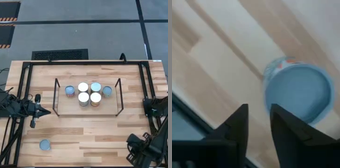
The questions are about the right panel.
Input: Which is closest to the camera between point (246, 84) and the blue-topped can at (301, 94)?
Output: The blue-topped can at (301, 94)
Input: What distance separates point (313, 82) from the camera?
Output: 13.6 cm
Input: need distance the blue-topped can at (301, 94) to point (313, 128)
Output: 7.1 cm
